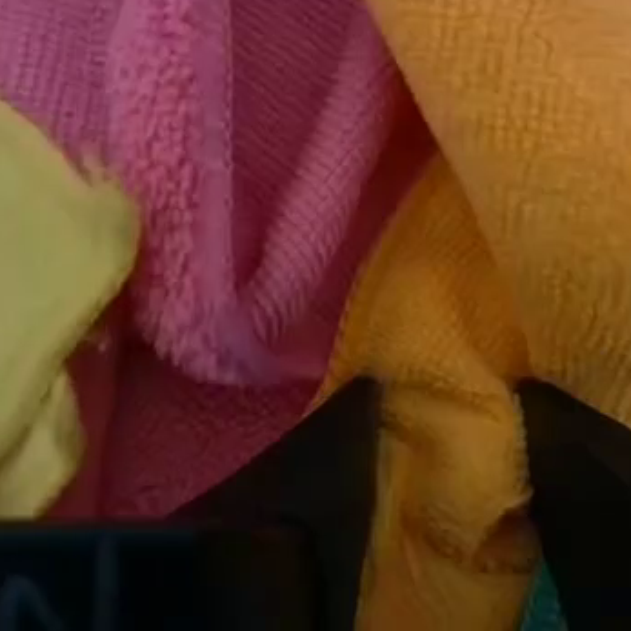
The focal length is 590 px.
**Gripper should avoid the pink towel at x=217, y=79. Up or down in the image?**
Down.

**Is the gripper situated to the left of the pink towel at x=217, y=79? Yes or no?**
No.

